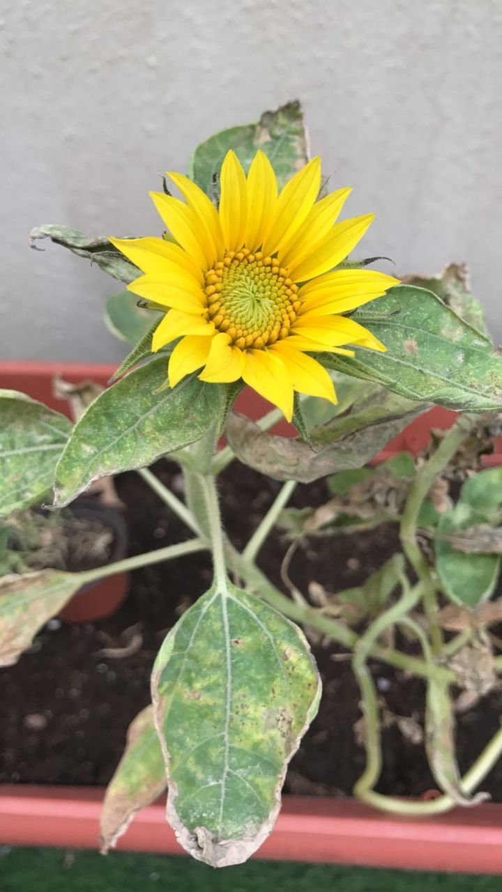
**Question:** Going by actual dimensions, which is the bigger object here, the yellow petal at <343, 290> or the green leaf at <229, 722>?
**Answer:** The green leaf is physically larger.

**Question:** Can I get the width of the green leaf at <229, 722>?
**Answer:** Just about 6 cm.

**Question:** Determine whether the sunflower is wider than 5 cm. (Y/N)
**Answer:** Y

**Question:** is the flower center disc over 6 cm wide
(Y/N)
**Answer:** N

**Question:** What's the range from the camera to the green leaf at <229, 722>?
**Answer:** It's about 42 cm away.

